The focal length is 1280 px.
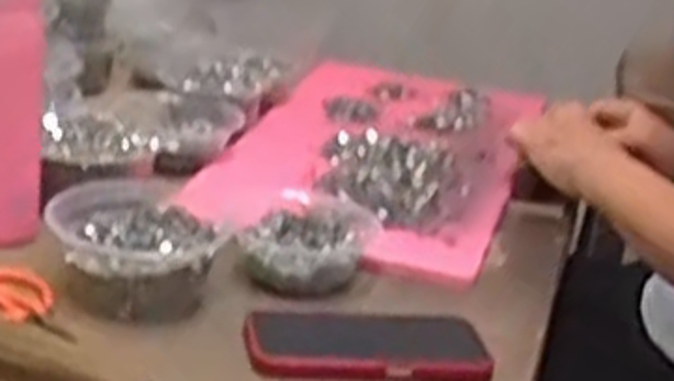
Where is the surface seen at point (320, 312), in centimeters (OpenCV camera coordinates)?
(-1.3, 9.2, 97.1)

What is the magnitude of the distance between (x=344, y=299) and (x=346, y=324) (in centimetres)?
2.3

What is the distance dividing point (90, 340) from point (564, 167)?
0.538 m

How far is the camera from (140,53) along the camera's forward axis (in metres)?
1.438

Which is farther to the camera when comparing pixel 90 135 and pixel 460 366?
pixel 90 135

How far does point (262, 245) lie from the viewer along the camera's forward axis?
3.250 feet

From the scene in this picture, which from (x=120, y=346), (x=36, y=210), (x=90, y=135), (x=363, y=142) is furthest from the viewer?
(x=363, y=142)

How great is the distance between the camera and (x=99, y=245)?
3.090ft

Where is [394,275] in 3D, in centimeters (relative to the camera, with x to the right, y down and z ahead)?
(4.7, 6.9, 104.7)

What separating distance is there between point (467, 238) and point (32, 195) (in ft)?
1.201

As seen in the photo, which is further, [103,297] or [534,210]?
[534,210]

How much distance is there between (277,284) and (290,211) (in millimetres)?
78

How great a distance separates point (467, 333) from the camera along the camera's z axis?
0.942 metres

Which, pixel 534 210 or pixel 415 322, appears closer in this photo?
pixel 415 322

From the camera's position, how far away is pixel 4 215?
3.245 feet

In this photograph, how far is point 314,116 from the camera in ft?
4.555

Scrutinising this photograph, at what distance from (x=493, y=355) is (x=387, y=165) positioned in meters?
0.345

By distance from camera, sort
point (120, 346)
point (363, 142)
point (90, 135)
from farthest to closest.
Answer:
point (363, 142) > point (90, 135) > point (120, 346)

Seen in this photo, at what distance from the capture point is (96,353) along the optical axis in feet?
2.856

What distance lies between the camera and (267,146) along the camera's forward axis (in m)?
1.269

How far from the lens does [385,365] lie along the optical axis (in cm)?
87.9

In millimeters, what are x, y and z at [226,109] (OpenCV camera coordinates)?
(-110, -81, 1276)

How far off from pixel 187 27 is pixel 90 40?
26.3 centimetres
